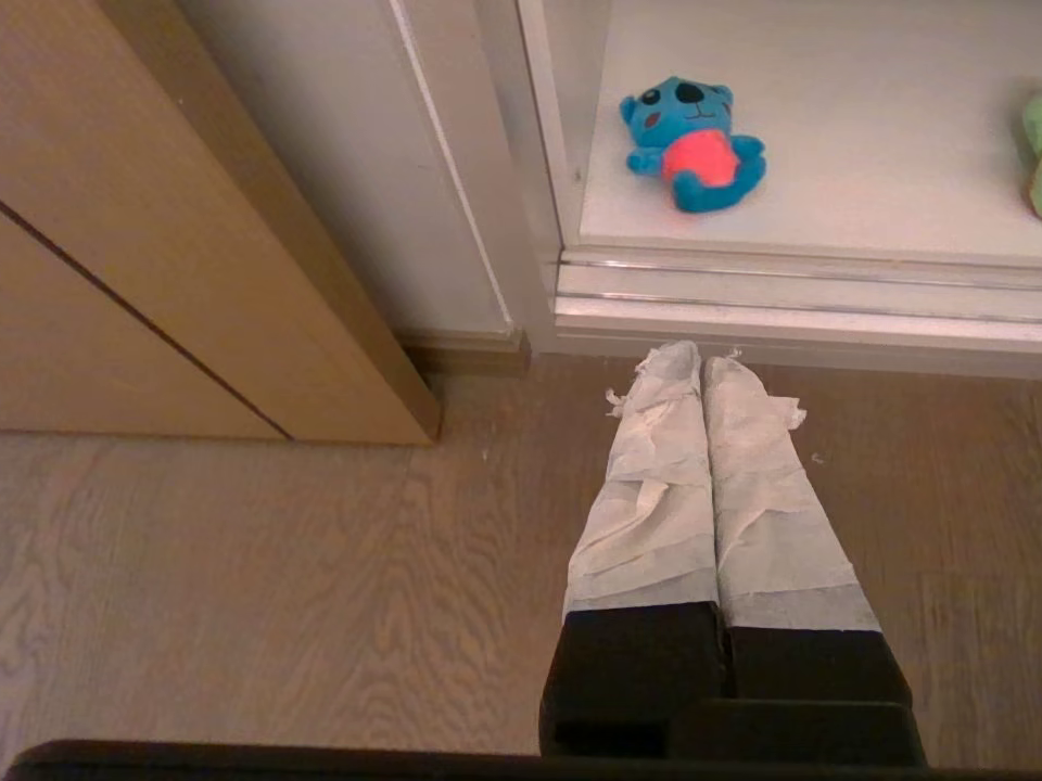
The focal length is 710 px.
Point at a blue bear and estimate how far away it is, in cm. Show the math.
Location: (691, 153)
Edges: (655, 87), (726, 206)
Apparent span = √((726 − 655)² + (206 − 87)²) = 139 px
True span ≈ 14.9 cm
Distance = focal length × true span ÷ apparent span = 710 × 14.9 ÷ 139 = 76.1 cm
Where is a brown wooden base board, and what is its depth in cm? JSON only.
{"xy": [445, 350], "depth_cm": 74.9}
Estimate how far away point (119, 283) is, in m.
0.48
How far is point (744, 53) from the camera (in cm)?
86.8
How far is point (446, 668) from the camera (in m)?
0.65
